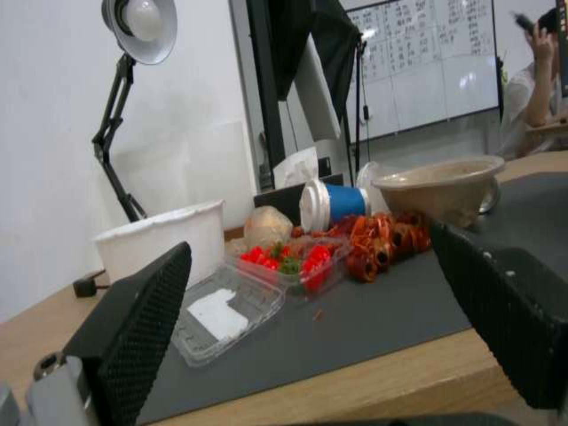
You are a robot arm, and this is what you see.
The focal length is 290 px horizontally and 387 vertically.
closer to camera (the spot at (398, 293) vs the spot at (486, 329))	the spot at (486, 329)
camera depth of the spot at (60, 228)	0.771 metres
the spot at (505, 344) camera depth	0.083 metres
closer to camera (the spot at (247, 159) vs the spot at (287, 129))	the spot at (247, 159)
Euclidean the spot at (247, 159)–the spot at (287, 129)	1.974 metres
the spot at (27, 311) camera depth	0.569 metres
